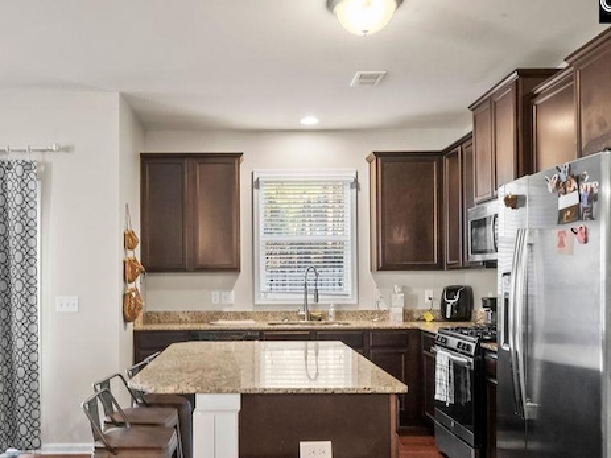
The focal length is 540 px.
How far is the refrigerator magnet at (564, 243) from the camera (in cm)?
222.7
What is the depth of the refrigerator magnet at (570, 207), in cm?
220.3
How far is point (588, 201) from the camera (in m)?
2.096
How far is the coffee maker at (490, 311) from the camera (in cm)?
432.4
